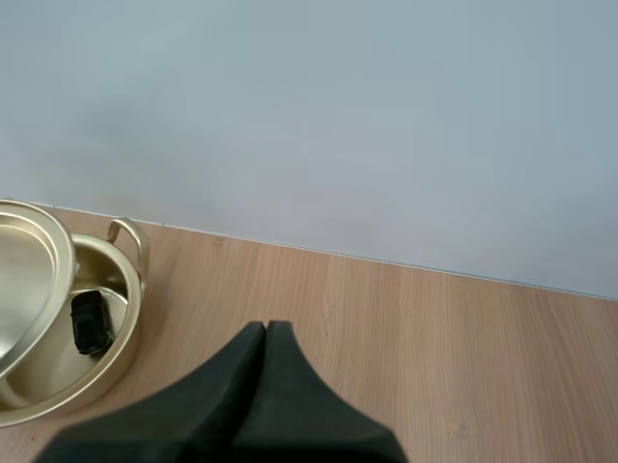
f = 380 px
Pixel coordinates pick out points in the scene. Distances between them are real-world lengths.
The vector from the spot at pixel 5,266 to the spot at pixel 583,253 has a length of 501 mm.
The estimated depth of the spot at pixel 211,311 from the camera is 393 mm.
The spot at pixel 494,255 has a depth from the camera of 396 mm.
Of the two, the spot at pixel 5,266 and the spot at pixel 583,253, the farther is the spot at pixel 583,253.
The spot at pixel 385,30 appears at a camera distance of 229 mm.
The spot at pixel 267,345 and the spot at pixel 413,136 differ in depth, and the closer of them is the spot at pixel 267,345.
